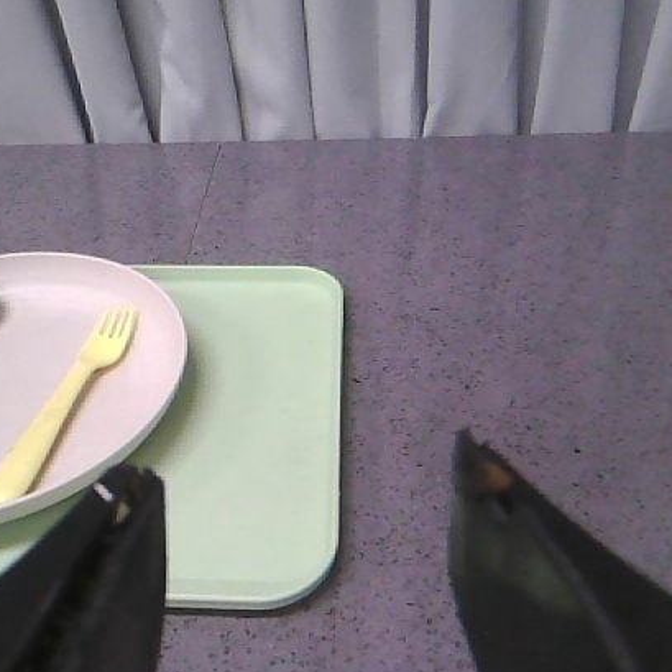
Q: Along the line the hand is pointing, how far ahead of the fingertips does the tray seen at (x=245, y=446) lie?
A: 0.277 meters.
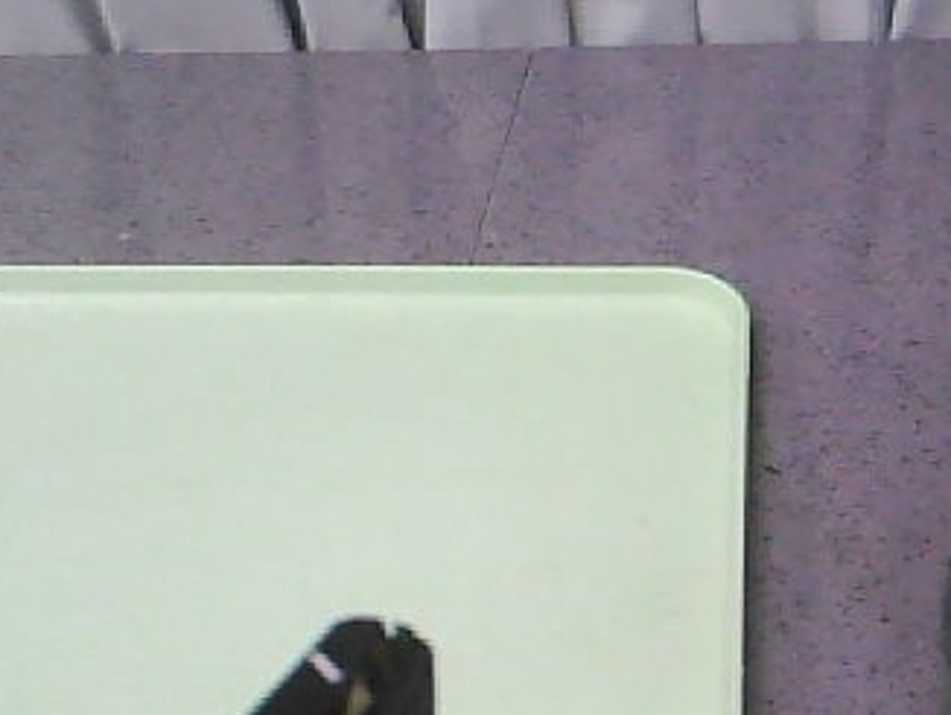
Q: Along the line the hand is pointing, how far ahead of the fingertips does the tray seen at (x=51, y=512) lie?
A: 0.316 meters.
